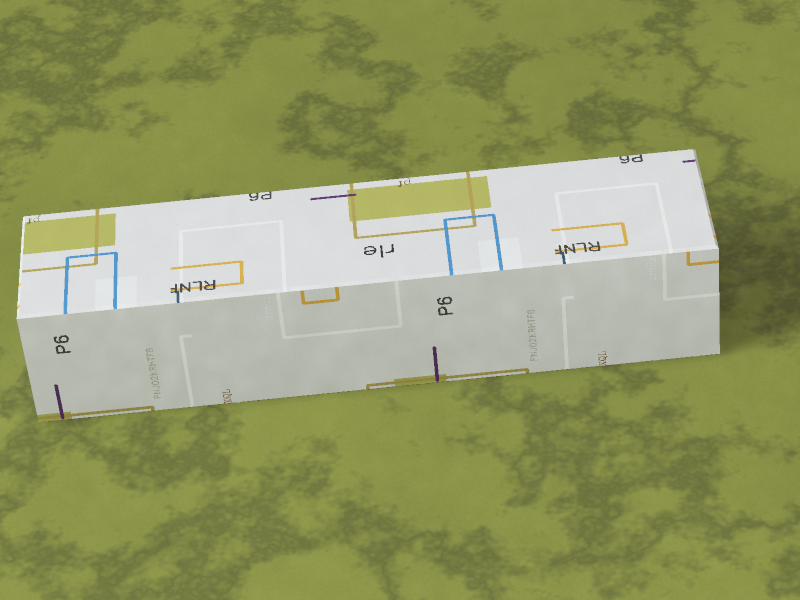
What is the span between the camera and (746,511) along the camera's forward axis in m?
0.756

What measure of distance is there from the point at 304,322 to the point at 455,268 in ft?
0.145

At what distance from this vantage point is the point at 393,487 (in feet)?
2.538

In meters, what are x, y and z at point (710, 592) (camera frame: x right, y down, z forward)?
(0.079, 0.074, 0.734)

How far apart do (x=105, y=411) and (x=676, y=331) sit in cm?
16.0

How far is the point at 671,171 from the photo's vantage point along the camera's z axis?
0.806m

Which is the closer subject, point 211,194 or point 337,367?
point 337,367

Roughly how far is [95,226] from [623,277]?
14.8cm

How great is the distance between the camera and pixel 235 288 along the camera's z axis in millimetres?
781

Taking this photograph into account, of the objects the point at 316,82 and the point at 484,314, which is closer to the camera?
the point at 484,314

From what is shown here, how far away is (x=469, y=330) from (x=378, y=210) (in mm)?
43

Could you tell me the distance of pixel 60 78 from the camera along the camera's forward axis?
933 millimetres

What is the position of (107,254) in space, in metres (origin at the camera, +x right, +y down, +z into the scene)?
(-0.081, -0.013, 0.797)

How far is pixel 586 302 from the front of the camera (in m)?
0.789

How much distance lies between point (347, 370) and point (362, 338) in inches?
0.48

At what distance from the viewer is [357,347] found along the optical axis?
794mm

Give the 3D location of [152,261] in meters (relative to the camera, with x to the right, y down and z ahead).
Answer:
(-0.068, -0.011, 0.793)

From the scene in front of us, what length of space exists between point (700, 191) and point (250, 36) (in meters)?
0.204

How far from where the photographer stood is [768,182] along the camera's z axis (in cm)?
86.2

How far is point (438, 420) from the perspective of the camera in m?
0.793
